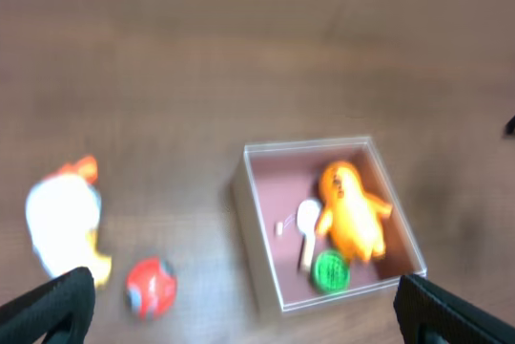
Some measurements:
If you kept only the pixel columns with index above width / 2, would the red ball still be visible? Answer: no
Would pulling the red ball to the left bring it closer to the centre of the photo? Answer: no
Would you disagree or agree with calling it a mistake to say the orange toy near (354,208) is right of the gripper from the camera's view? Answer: disagree
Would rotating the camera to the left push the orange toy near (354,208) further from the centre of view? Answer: yes
